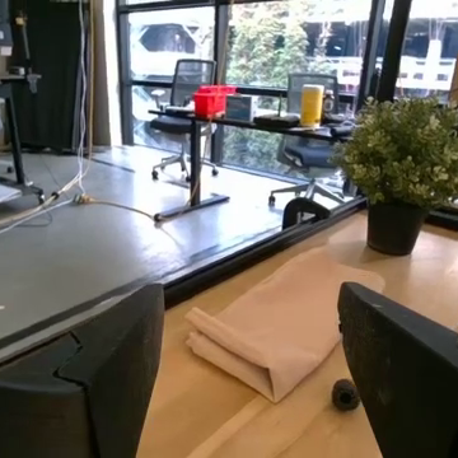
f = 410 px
Which sideways direction should the gripper take to stay clear of the dark berry at 346,395?
Answer:
Left.
would the gripper's fingertips end up short of the dark berry at 346,395 after going 11 inches forward?
Answer:
No.
